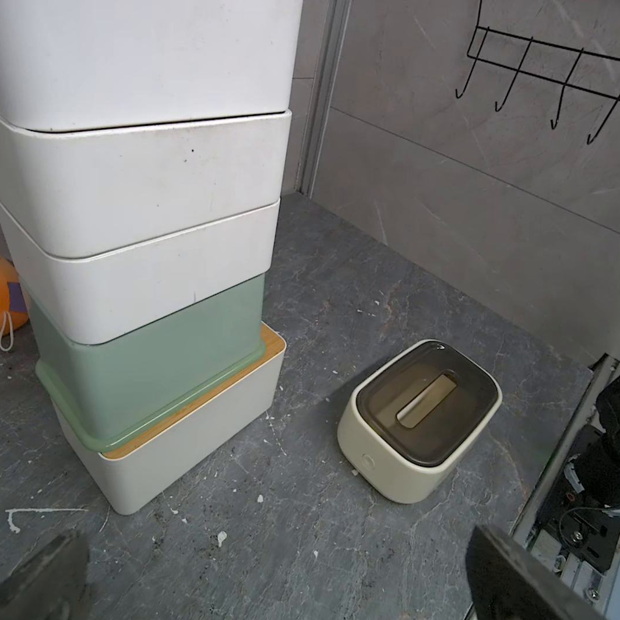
**Question:** How far in front of the end effector tip, along its axis, is the mint green box seen at [116, 384] in mm? Roughly is fine. Reply in plain English.
**Answer:** The approach-axis offset between the TCP and the mint green box seen at [116, 384] is 177mm.

**Question:** Give the horizontal offset in the image from the fingertips to the mint green box seen at [116, 384]. (in mm) Roughly is fine. Reply in plain English.
**Answer:** Lining my fingers up with the mint green box seen at [116, 384] takes a sideways move of 119mm to the left.

